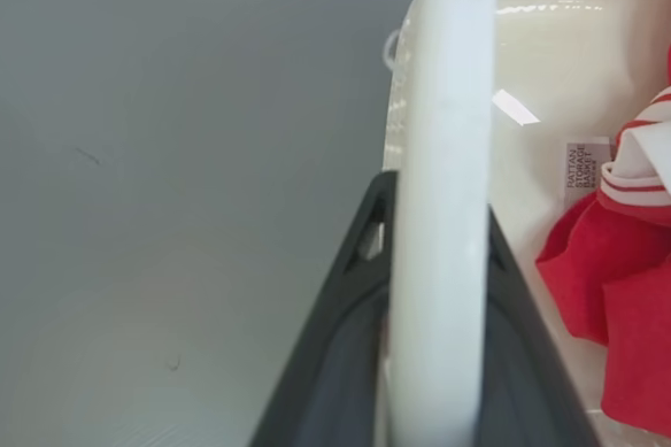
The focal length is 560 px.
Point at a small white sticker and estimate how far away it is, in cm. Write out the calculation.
Pixel: (587, 151)
Endpoints: (587, 138), (587, 194)
Apparent size = 194 - 138 = 56 px
Physical size ≈ 2.4 cm
Depth = focal length · physical size / apparent size = 560 · 2.4 / 56 = 24.0 cm
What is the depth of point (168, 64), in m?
0.332
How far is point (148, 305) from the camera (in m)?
0.324
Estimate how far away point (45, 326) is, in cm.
31.0
